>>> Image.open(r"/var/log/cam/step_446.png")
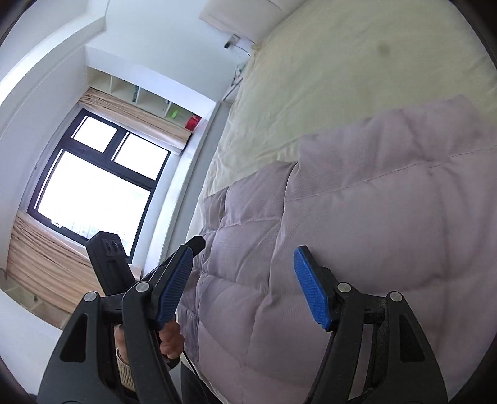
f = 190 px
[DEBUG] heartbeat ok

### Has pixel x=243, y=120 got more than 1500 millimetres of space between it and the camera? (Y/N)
N.

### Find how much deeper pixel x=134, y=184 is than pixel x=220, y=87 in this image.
357 millimetres.

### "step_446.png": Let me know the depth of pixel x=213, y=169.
700 millimetres.

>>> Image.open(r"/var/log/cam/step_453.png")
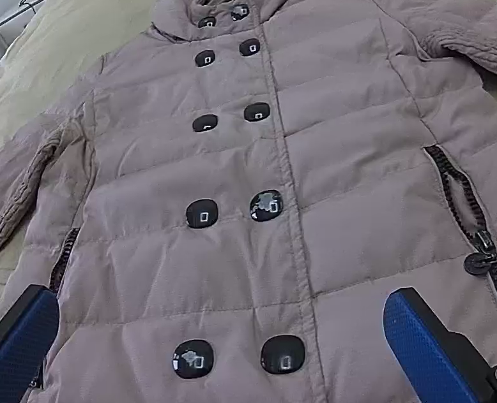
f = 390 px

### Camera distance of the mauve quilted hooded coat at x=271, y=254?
282 millimetres.

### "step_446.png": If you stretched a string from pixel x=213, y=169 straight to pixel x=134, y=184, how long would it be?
1906 millimetres.

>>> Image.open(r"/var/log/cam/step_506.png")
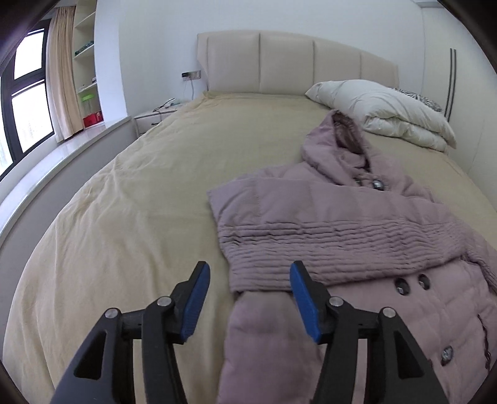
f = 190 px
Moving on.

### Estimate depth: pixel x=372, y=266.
170 millimetres.

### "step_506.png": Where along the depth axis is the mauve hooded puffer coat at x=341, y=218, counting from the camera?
222 millimetres.

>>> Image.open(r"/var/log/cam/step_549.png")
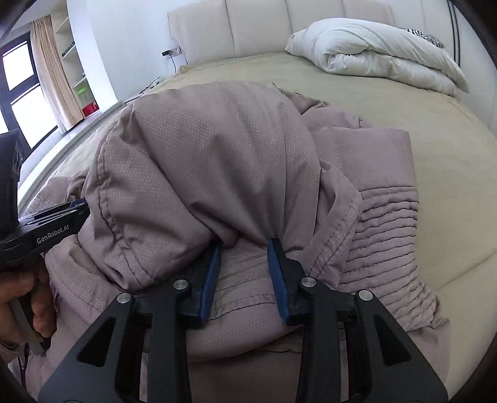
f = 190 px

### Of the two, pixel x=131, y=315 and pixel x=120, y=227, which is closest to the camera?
Pixel x=131, y=315.

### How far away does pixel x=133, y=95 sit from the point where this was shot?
1429 millimetres.

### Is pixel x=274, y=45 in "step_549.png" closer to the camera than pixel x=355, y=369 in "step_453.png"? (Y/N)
N.

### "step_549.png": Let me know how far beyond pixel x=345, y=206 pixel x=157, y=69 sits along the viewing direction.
1278 millimetres.

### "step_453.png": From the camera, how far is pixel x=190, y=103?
427 millimetres.

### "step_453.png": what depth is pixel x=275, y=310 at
254 millimetres.

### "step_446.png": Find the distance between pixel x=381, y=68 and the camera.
205 millimetres.

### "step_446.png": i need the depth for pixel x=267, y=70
724 millimetres.

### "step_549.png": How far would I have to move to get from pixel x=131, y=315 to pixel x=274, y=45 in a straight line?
1477 millimetres.

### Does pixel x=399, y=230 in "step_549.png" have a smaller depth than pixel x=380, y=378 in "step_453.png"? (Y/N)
Y.

